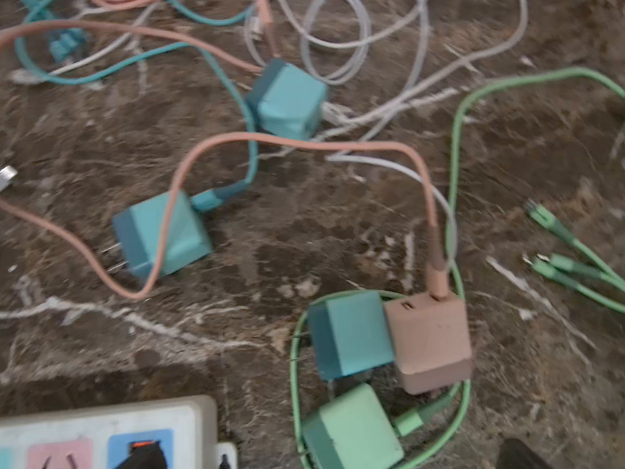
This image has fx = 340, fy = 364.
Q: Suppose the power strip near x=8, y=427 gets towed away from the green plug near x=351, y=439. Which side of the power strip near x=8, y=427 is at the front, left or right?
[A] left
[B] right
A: A
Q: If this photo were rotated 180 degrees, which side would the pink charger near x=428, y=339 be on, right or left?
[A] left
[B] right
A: A
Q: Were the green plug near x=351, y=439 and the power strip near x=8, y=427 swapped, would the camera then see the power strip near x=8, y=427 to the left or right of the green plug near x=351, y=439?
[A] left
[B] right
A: B
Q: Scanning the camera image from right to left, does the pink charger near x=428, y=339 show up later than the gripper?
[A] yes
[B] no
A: B
